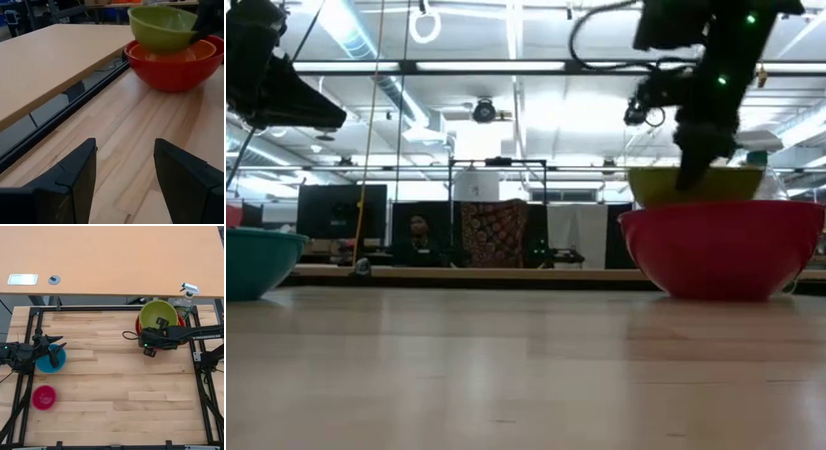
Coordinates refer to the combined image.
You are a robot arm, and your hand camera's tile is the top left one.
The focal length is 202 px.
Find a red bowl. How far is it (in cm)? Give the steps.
Position in the image: (175, 71)
Endpoints: (131, 67), (222, 62)
Apparent size = sqrt((222 - 131)^2 + (67 - 62)^2) = 91 px
True size ≈ 21.2 cm
Depth = focal length * true size / apparent size = 202 * 21.2 / 91 = 47.1 cm
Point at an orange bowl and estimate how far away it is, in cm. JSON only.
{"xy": [178, 55], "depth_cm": 46.4}
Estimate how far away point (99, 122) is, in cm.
47.0
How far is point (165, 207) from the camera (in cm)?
28.4
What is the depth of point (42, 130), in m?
0.44
